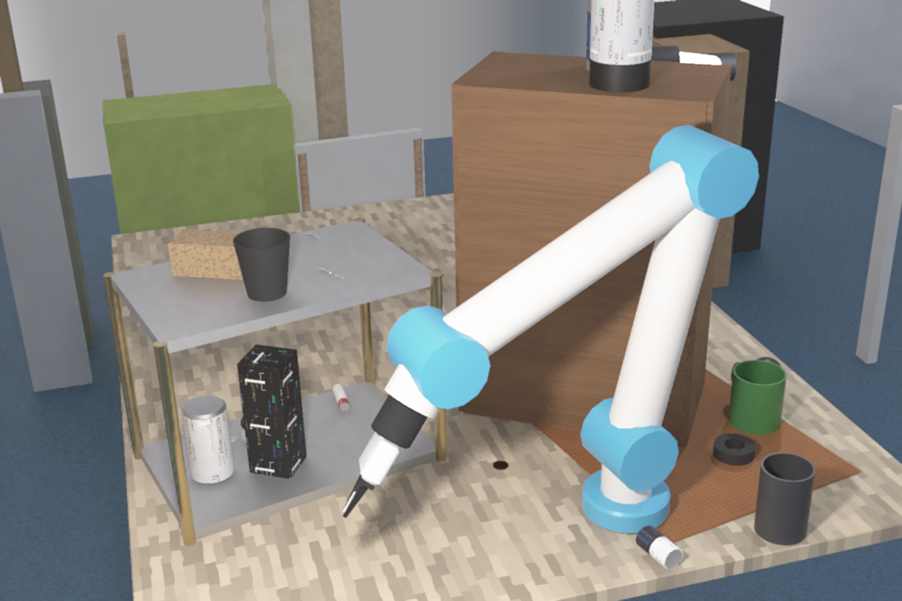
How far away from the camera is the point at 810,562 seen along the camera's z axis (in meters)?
3.000

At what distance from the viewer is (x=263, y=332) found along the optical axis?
222.3 cm

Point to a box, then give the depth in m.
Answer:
[272, 410], 1.693 m

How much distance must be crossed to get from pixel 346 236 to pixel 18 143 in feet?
6.988

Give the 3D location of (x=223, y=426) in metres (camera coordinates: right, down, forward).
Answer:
(-0.340, 0.188, 1.703)

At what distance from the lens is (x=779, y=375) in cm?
186.6

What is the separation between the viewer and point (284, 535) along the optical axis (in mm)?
1643

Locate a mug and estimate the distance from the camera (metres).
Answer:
(756, 396), 1.821 metres

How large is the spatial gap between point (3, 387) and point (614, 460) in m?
2.954

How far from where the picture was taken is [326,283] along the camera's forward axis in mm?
1655

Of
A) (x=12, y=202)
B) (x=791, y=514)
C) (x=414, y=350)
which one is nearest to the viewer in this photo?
(x=414, y=350)

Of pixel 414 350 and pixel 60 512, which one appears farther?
pixel 60 512

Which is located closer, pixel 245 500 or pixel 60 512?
pixel 245 500

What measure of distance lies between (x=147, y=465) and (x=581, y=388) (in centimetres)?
69.5

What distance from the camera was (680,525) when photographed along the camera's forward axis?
163.9 cm

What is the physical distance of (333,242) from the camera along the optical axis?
179.2 centimetres

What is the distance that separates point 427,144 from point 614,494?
481.0 centimetres

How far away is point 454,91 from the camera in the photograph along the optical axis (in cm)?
169.6

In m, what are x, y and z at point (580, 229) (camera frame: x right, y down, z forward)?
(0.165, -0.090, 1.456)
